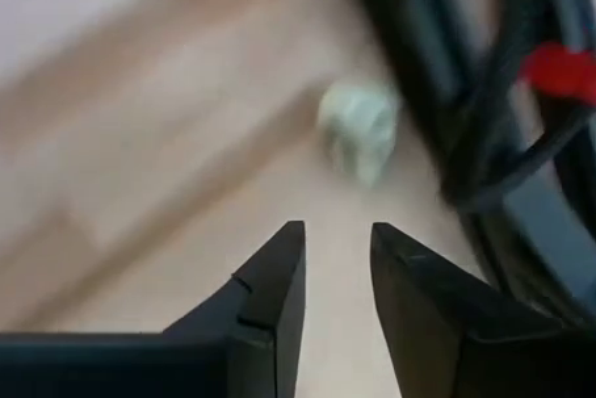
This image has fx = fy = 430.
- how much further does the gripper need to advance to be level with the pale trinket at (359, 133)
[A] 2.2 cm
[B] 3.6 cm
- B
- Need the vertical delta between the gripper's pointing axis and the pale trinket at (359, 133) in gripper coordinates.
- 2.0 cm up.
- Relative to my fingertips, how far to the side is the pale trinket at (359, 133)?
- 0.6 cm right.
